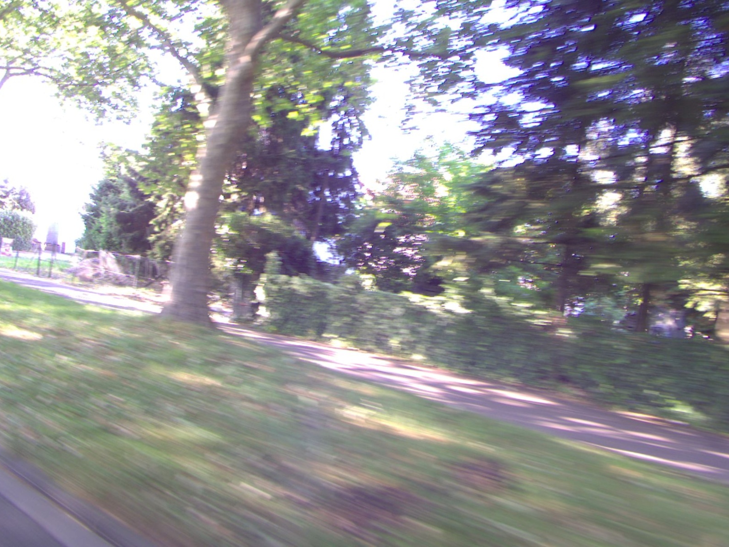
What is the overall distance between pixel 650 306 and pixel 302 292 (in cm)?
864

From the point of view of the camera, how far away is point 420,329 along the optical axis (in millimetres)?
11071

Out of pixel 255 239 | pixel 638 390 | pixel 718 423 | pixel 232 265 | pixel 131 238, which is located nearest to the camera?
pixel 718 423

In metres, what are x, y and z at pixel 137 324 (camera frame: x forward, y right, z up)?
(7.24, -3.73, -0.81)

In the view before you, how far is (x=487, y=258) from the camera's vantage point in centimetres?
976

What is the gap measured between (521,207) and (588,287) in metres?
4.97

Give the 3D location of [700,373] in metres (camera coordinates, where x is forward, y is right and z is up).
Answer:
(8.48, 6.17, -1.78)

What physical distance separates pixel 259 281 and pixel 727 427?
38.1 ft

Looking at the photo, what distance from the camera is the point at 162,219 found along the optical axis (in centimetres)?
2184

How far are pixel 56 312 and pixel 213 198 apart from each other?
3.63 m

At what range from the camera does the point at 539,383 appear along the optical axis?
9720 mm

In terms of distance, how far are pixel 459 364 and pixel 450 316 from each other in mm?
1093

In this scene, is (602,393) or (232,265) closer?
(602,393)

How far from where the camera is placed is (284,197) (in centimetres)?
1572

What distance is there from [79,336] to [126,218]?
20756 millimetres

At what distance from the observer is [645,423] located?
8023 mm

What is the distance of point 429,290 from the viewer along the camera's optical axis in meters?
20.3

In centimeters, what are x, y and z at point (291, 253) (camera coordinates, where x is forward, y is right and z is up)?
(1453, -239, 63)

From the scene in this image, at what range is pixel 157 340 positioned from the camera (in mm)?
6446

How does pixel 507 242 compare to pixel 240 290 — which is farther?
pixel 240 290

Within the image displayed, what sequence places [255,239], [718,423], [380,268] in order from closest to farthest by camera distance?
[718,423]
[255,239]
[380,268]

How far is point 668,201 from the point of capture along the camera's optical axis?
7.97 meters

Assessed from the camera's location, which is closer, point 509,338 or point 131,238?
point 509,338
